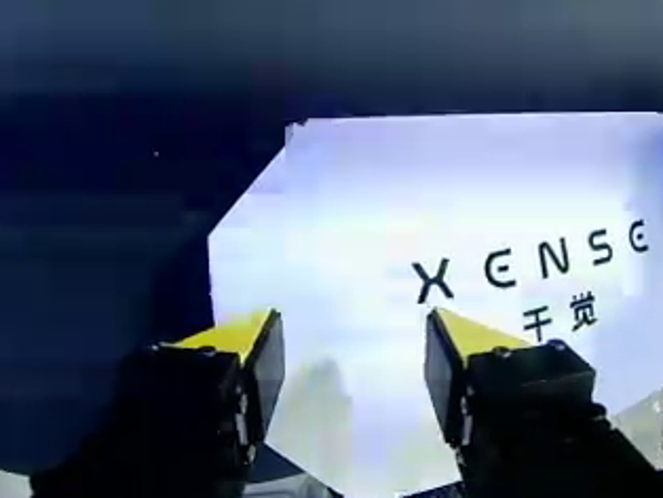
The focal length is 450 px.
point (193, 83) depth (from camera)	0.184 m.
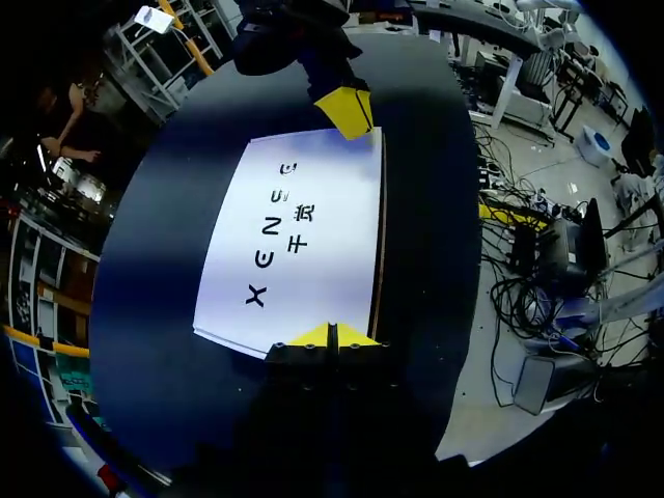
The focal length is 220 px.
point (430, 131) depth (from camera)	0.212 m.
